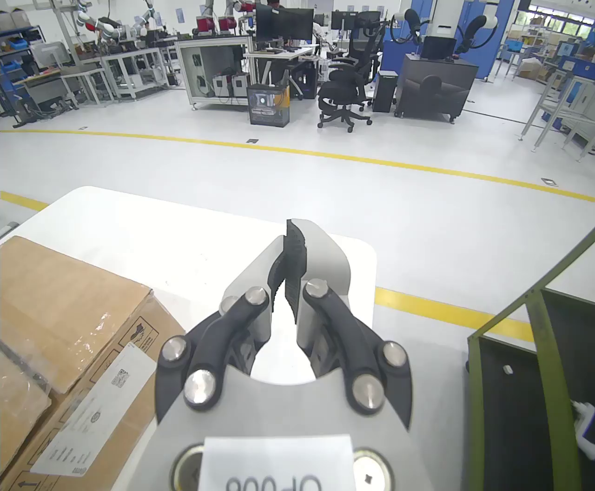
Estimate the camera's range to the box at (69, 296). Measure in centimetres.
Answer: 25.4 centimetres
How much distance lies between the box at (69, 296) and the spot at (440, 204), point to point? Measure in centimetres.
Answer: 197.9 centimetres
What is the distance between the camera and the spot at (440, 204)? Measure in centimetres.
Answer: 162.5 centimetres
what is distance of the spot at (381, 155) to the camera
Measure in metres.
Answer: 2.225 metres
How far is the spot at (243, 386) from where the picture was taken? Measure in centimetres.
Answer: 5.9 centimetres
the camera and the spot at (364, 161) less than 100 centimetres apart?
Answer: no
